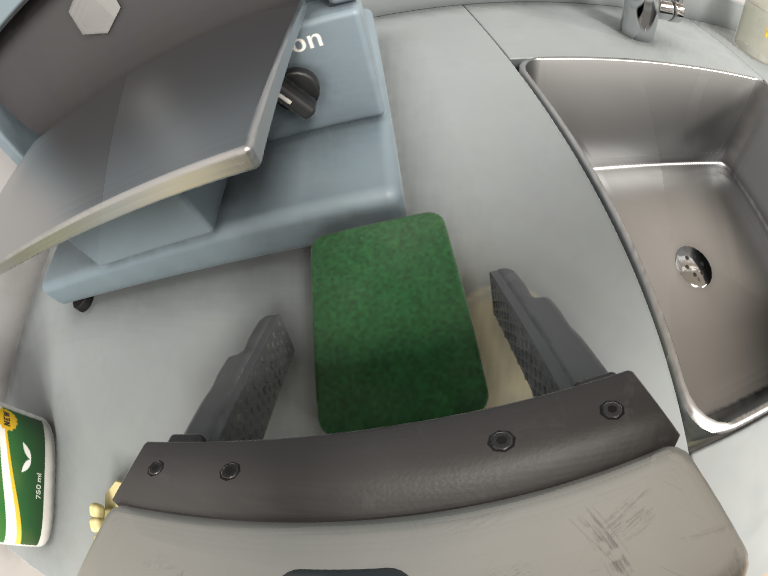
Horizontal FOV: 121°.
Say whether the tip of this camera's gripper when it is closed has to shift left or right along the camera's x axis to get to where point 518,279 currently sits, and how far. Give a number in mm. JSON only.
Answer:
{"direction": "right", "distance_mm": 49}

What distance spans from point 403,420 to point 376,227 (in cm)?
8.8

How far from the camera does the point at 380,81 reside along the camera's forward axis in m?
0.212

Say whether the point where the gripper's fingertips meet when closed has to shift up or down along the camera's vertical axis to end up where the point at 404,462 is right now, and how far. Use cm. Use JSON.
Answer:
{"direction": "down", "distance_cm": 1.8}

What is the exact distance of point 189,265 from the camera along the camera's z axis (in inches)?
7.88

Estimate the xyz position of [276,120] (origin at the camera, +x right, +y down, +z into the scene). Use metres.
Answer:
(-0.063, -0.098, 0.192)

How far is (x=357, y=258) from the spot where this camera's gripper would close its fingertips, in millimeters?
29

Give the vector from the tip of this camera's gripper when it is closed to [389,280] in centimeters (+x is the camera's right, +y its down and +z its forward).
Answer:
(0.1, -1.4, 0.1)

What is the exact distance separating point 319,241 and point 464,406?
100mm

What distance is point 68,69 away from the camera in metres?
0.146

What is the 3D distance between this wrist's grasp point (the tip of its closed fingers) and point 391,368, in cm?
2.6

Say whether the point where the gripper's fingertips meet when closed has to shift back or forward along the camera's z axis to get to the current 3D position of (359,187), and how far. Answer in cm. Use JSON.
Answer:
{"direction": "forward", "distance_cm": 2.0}

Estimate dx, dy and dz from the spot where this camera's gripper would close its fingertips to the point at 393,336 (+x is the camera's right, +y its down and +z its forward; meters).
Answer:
(0.003, 0.008, -0.011)

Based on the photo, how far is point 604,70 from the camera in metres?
0.278

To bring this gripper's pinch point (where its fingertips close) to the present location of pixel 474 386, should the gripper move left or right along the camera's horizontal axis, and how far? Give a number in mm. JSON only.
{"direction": "right", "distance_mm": 32}

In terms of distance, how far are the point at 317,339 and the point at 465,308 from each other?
61 mm

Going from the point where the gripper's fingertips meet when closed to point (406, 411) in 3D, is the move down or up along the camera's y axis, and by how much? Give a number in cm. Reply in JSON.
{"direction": "down", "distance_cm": 3.4}

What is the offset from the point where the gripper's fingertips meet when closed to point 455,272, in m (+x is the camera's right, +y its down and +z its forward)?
(0.029, -0.017, -0.003)

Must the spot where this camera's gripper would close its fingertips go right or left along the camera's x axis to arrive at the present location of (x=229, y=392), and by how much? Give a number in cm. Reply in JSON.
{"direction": "left", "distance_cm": 5.0}

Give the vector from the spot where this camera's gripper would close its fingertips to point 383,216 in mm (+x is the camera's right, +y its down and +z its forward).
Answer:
(-1, -46, 27)
